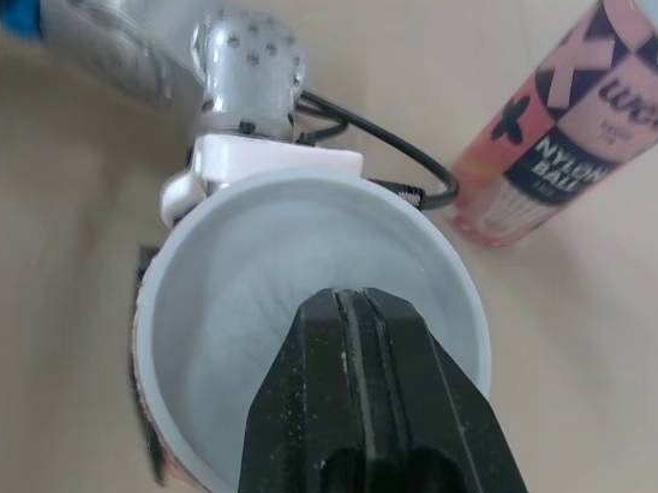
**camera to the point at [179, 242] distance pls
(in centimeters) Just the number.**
9.0

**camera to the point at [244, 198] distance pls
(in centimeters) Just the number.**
10.0

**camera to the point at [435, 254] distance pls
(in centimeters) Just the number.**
10.9

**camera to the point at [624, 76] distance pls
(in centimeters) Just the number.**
19.5

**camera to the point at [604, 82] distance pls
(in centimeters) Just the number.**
20.2

